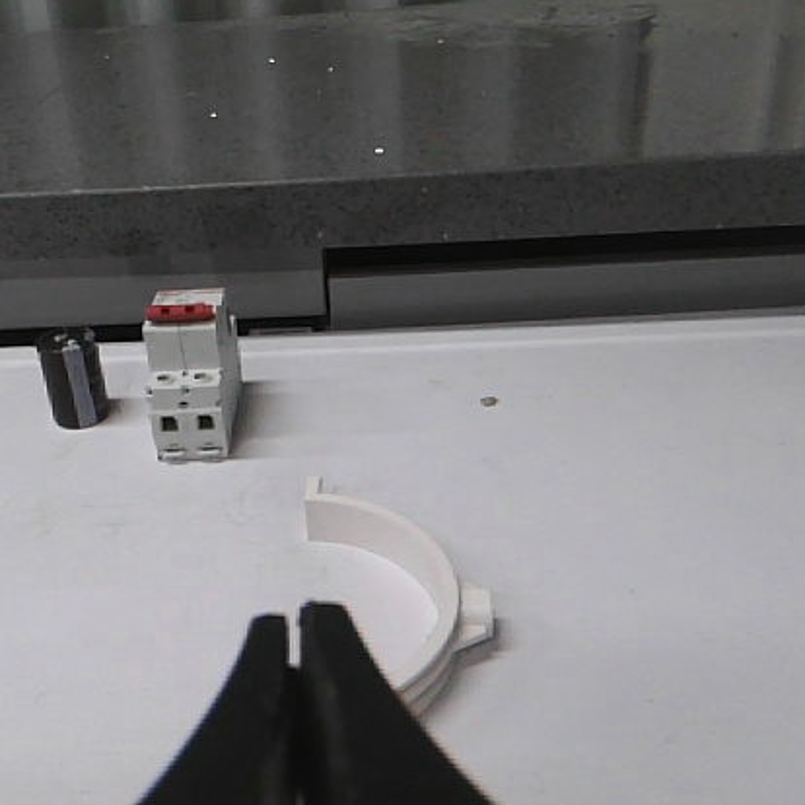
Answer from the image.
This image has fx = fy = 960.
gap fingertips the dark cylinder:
390 millimeters
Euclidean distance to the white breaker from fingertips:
342 millimeters
